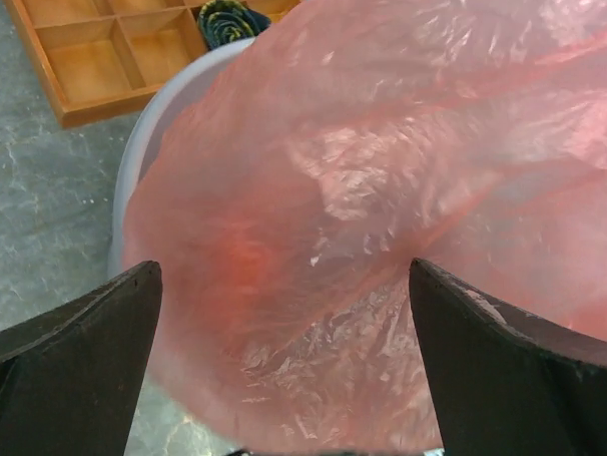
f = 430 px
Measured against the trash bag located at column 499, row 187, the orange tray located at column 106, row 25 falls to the left in the image.
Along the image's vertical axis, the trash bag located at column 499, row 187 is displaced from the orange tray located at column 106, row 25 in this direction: down.
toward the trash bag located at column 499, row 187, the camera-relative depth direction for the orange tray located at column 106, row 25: closer
